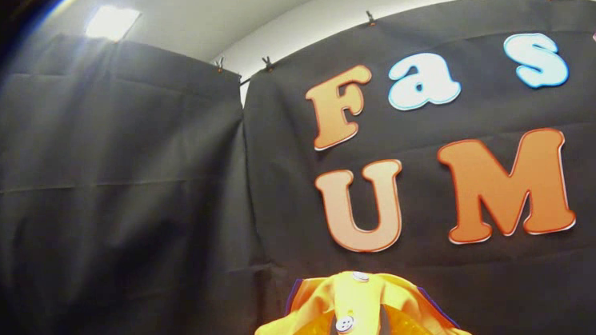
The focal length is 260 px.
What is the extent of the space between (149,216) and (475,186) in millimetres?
918

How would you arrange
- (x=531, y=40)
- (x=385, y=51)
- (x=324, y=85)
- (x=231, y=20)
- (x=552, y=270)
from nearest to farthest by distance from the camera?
1. (x=552, y=270)
2. (x=531, y=40)
3. (x=385, y=51)
4. (x=324, y=85)
5. (x=231, y=20)

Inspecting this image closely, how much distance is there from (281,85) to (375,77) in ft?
1.416

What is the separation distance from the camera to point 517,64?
50.6 cm

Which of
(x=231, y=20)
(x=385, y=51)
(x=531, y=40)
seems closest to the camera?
(x=531, y=40)

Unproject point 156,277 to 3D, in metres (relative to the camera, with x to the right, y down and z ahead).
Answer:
(-0.453, 0.346, 0.617)

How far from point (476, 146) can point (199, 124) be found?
0.914 m

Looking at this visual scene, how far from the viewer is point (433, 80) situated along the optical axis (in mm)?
686

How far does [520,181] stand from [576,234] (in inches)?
9.83

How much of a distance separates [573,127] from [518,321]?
67.5cm

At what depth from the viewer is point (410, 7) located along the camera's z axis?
800 millimetres

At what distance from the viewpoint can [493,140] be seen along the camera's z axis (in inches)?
21.30

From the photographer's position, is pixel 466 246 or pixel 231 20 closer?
pixel 466 246

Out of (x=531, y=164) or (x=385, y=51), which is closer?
(x=531, y=164)

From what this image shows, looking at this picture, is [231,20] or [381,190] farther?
[231,20]

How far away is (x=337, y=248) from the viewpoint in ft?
2.671

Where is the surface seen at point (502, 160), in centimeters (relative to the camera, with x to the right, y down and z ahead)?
(52.3, -3.9, 51.6)

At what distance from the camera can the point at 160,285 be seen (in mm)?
618

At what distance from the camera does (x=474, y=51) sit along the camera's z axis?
604mm

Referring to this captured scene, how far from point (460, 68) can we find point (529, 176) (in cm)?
43.5

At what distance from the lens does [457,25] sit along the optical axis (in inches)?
25.54

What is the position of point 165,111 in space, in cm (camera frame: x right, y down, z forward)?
(-47.4, -23.1, 78.9)

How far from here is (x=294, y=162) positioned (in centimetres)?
95.7
